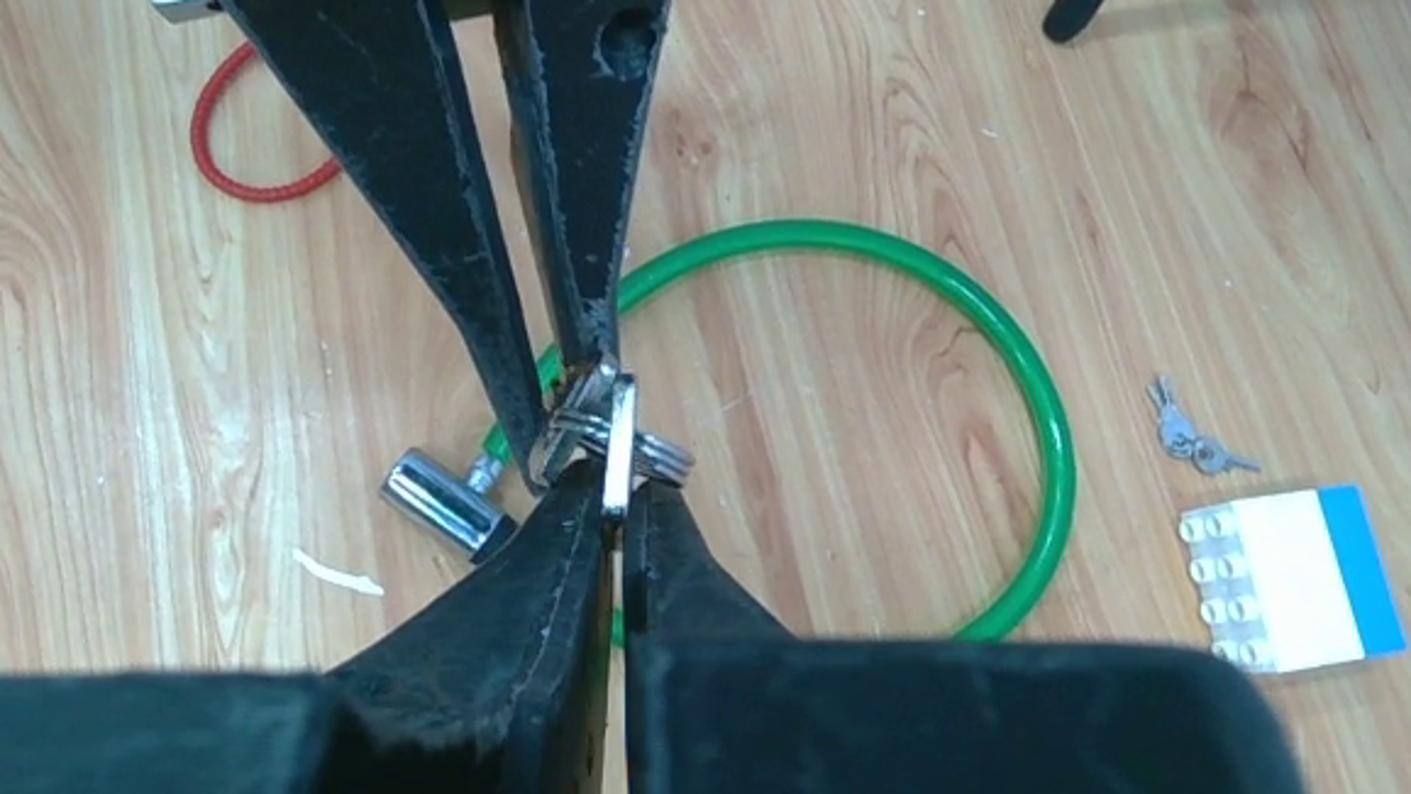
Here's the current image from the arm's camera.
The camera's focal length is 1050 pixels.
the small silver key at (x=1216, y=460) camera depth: 43.2 centimeters.
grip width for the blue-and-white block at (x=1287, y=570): 6.7 centimeters.
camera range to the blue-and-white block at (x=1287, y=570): 39.2 centimeters.
